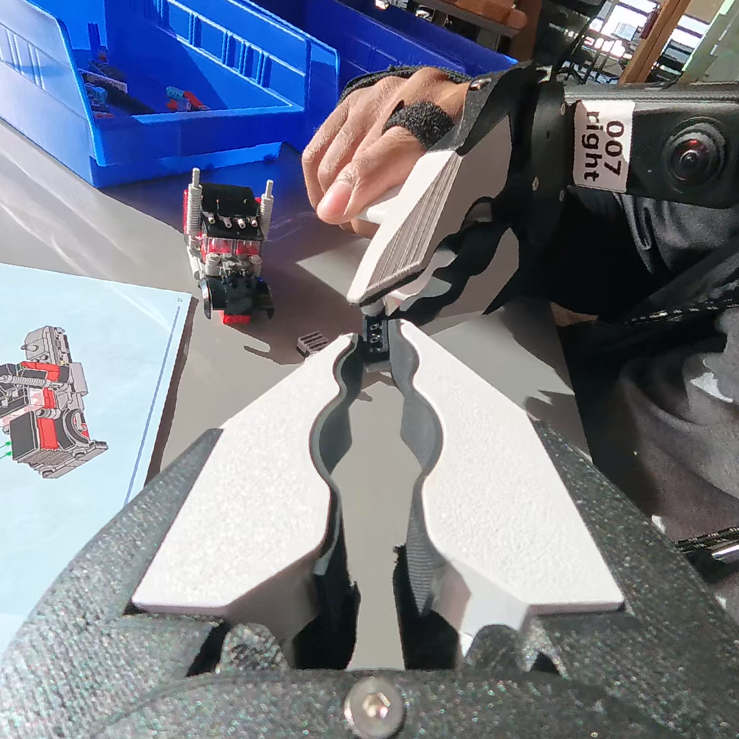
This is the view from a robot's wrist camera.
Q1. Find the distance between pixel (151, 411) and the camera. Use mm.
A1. 225 mm

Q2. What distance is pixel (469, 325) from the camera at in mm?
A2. 363 mm

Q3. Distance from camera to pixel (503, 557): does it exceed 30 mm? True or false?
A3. true

